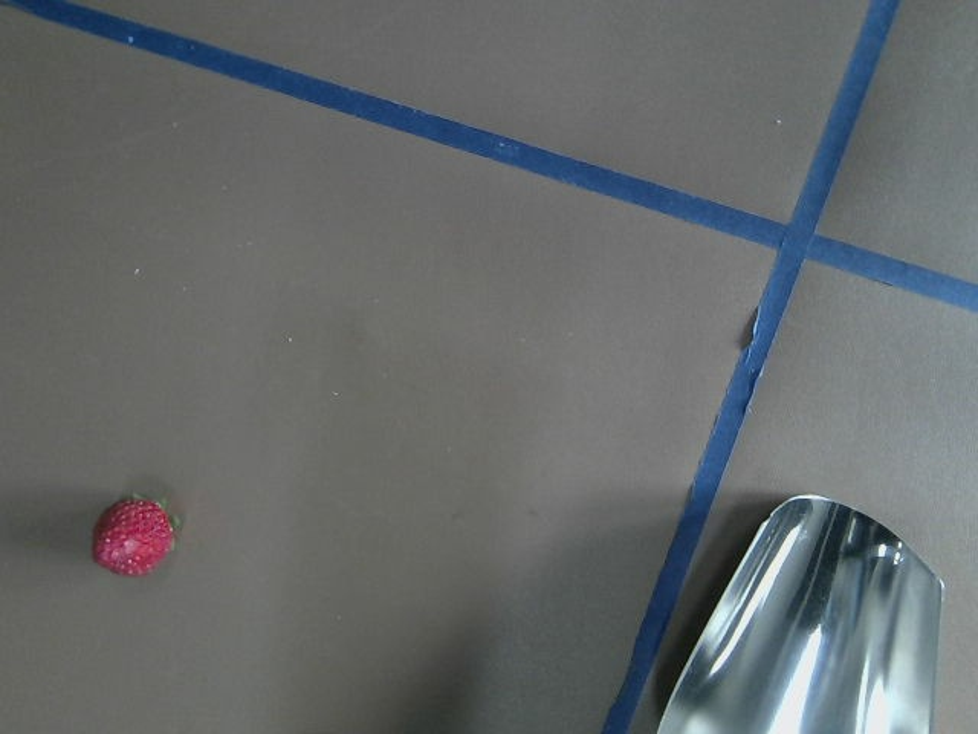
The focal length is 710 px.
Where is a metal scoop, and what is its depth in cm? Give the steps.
Pixel: (816, 643)
Endpoints: (712, 614), (939, 614)
Apparent size = 939 - 712 = 227 px
Physical size ≈ 8.5 cm
Distance from the camera = focal length · physical size / apparent size = 710 · 8.5 / 227 = 26.6 cm
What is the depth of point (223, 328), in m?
0.304
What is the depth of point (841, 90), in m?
0.273
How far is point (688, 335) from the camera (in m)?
0.285
